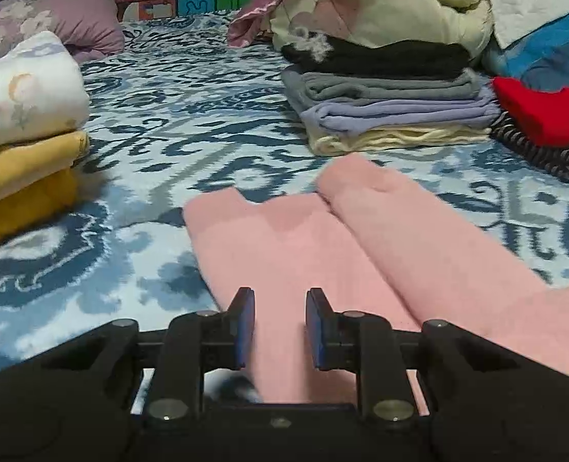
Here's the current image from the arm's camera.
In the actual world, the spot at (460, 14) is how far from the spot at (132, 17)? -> It's about 128.0 centimetres.
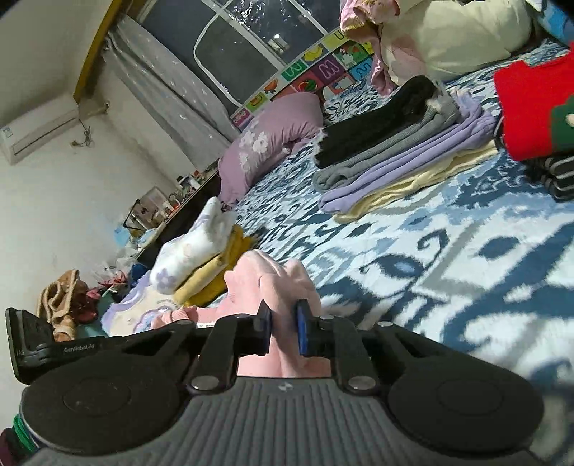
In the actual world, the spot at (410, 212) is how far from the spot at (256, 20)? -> It's about 169.7 centimetres.
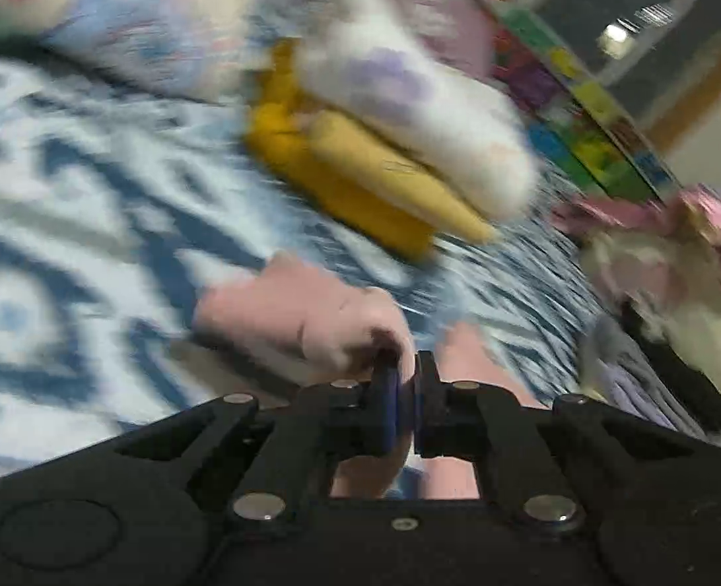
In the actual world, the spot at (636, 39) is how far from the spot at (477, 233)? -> It's about 158.0 centimetres.
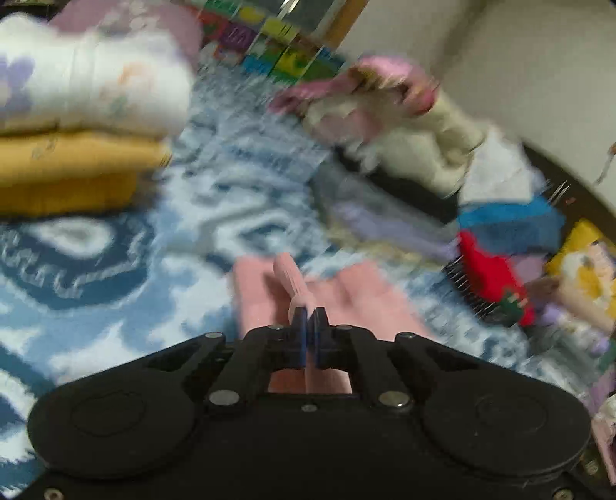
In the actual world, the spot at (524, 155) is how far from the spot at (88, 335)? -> It's about 156.1 centimetres.
